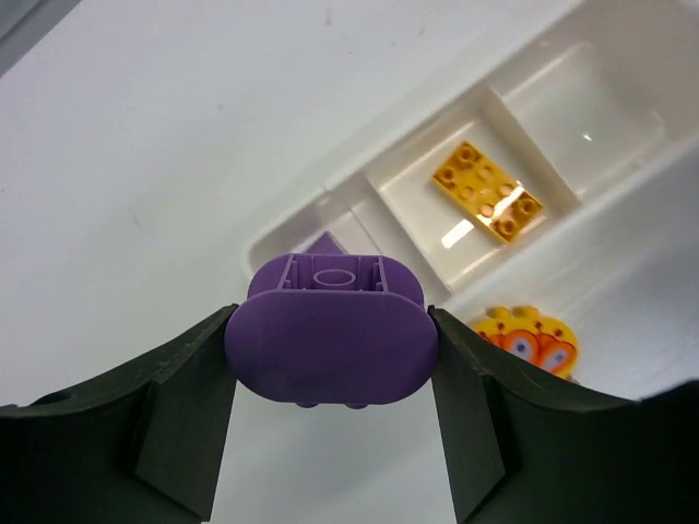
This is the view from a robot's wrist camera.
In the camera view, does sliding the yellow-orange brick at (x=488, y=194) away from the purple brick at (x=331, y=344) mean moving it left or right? right
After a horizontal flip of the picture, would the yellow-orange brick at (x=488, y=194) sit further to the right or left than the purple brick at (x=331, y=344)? left
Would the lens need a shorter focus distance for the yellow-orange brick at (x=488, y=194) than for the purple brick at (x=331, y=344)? no
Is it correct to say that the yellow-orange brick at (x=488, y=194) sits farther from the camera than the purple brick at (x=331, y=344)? yes
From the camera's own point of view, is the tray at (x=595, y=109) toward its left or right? right
